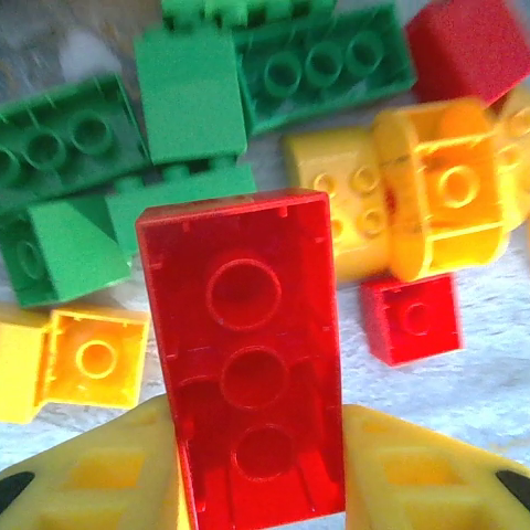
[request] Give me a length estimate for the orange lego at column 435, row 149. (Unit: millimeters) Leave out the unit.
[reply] 60
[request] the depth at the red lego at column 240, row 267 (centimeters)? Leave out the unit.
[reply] 7.1
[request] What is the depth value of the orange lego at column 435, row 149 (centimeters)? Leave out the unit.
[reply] 14.6
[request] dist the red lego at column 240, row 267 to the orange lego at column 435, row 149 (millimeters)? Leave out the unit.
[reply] 106
